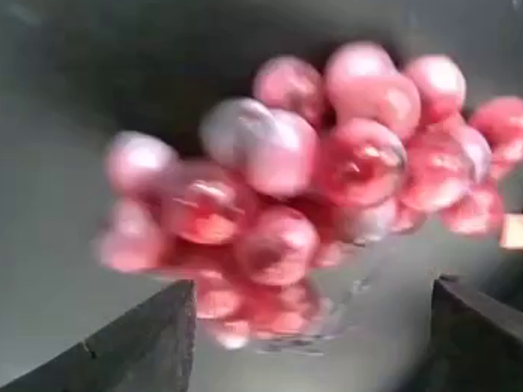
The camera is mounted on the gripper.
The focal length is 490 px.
How far from the camera would you say the purple-red grapes located at (311, 180) is? No need to be exact. Use a full sentence. In camera coordinates, the purple-red grapes located at (311, 180) has a depth of 117 millimetres.
up/down in my cam frame to face the purple-red grapes located at (311, 180)
Use a full sentence. Per the wrist feed, pointing the jaws at the purple-red grapes located at (311, 180) needs a move up.
